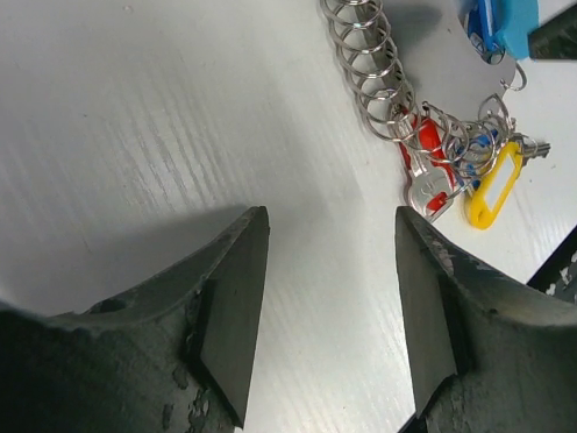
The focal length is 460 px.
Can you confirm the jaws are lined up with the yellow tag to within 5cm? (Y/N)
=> N.
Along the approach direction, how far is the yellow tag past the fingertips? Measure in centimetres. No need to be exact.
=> About 4cm.
